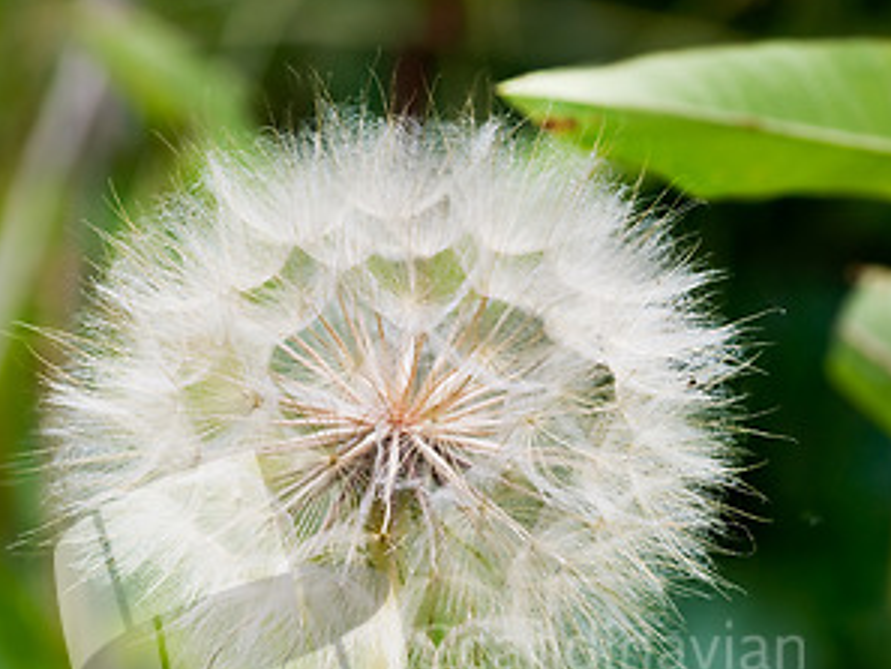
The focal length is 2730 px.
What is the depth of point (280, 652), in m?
0.329
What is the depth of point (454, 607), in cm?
33.1
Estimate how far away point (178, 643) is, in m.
0.327
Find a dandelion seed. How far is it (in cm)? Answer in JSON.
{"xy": [403, 403], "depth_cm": 34.1}
